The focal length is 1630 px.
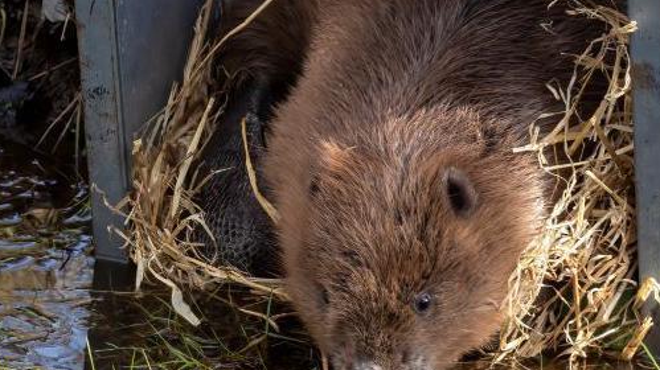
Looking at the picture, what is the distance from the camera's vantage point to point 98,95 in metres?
5.43

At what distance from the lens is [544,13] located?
16.6 ft

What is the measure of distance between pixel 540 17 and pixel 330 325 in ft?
4.20

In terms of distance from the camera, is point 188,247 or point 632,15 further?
point 188,247

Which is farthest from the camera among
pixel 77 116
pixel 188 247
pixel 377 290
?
pixel 77 116

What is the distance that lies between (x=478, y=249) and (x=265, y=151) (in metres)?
1.12

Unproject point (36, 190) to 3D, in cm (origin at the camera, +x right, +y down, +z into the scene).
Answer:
(-109, 2, 602)

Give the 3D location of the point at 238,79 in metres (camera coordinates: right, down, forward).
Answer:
(-0.33, -0.38, 5.82)

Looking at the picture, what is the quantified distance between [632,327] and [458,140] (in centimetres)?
73

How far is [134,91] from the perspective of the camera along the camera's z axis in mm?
5496

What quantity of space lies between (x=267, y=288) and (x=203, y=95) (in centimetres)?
108

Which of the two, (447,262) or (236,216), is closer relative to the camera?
(447,262)

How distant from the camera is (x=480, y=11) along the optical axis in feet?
16.6

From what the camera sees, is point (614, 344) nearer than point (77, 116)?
Yes

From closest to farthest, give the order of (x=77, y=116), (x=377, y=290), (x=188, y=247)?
(x=377, y=290)
(x=188, y=247)
(x=77, y=116)

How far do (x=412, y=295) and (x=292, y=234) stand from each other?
485mm

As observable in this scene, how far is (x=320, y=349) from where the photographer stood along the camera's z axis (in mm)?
4551

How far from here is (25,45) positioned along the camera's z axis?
6.72 metres

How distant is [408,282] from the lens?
173 inches

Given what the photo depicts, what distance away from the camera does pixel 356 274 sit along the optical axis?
4381mm

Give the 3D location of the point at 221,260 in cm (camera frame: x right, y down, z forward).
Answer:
(-35, 25, 529)

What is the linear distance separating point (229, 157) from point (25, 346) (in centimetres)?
110

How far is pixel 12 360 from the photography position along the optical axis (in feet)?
15.2
